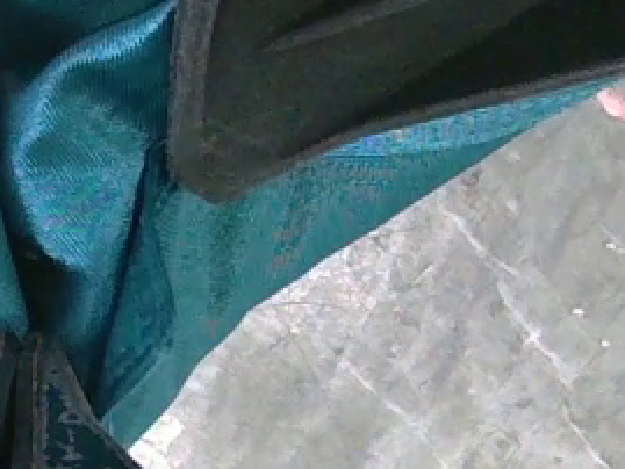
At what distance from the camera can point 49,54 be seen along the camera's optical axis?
0.154 meters

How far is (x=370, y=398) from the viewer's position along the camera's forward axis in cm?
20.2

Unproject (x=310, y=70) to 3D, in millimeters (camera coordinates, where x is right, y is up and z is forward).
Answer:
(-1, 22, 140)

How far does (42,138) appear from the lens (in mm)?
150

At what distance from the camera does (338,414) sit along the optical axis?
201 millimetres

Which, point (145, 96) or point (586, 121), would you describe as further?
point (586, 121)

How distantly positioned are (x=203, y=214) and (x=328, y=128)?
2.7 centimetres

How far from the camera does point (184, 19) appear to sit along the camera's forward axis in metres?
0.127

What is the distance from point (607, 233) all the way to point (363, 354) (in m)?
0.049

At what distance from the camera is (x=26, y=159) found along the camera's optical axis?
148mm

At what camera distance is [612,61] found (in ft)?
0.422

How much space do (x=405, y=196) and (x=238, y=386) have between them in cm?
4.9

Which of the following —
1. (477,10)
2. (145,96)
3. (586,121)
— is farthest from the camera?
(586,121)

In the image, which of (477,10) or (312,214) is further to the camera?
(312,214)

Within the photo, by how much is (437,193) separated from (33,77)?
7.7cm

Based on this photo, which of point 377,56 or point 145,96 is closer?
point 377,56

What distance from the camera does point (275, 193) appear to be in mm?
166

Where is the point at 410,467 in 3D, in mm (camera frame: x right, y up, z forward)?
(18, -46, 209)

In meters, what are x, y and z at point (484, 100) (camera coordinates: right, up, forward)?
(0.021, 0.017, 0.139)

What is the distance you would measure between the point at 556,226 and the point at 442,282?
0.88 inches

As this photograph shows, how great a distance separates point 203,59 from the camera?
13.4 cm

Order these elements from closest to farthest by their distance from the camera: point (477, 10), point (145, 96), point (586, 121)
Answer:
point (477, 10) → point (145, 96) → point (586, 121)
